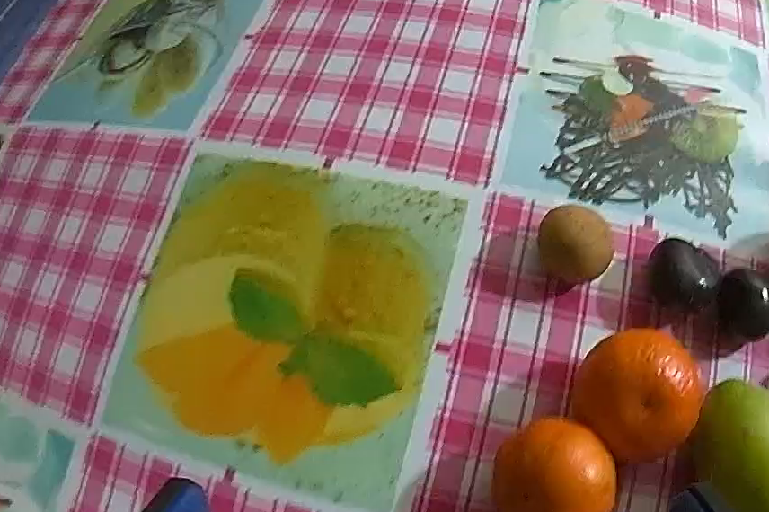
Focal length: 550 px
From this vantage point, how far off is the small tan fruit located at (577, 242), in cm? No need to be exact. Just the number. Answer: 17
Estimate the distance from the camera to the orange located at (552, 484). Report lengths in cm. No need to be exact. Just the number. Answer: 14
